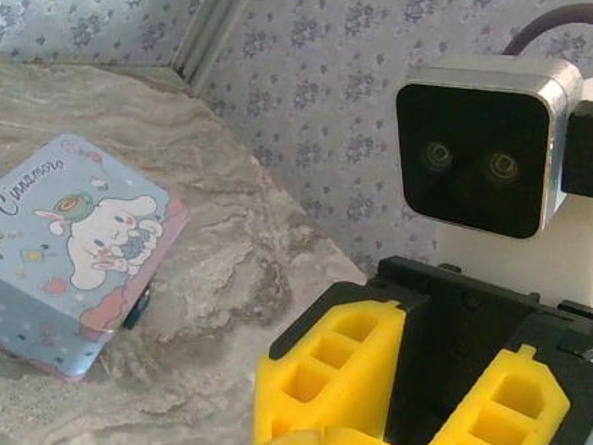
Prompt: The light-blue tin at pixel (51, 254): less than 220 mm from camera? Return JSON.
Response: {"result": false}

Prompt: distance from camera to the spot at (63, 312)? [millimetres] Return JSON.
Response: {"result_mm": 345}

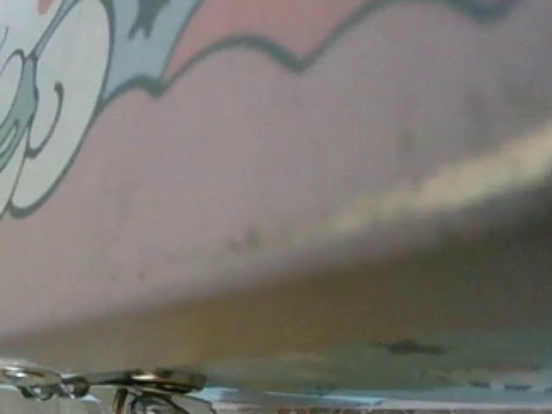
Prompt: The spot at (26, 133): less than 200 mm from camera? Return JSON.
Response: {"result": true}

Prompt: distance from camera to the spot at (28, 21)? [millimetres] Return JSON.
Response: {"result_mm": 80}

